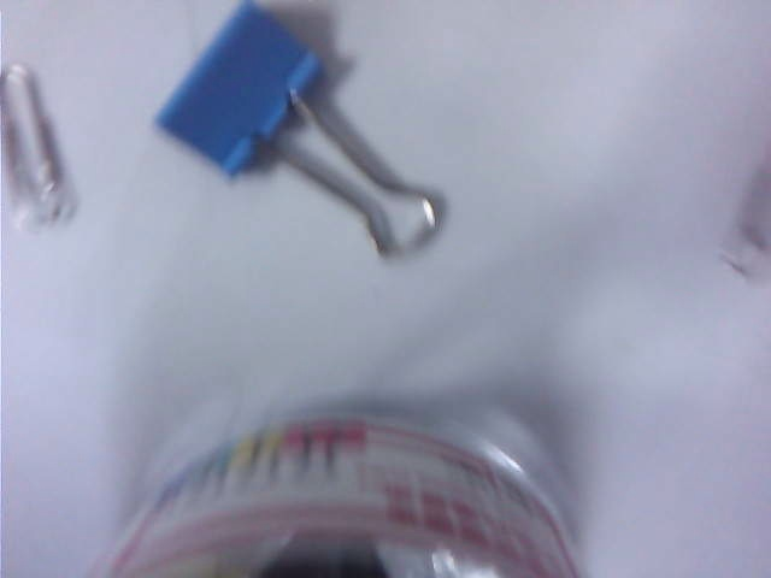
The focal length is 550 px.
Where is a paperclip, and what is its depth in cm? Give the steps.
Pixel: (34, 152)
Edge pixels: (6, 64), (49, 223)
Span in pixels = √((49 - 6)² + (223 - 64)²) = 165 px
Real span ≈ 2.8 cm
Distance from the camera = focal length · real span / span in pixels = 550 · 2.8 / 165 = 9.3 cm
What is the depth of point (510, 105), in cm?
9.7
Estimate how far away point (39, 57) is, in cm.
9.6
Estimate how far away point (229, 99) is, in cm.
9.0
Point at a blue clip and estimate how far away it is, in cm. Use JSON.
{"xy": [242, 87], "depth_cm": 9.0}
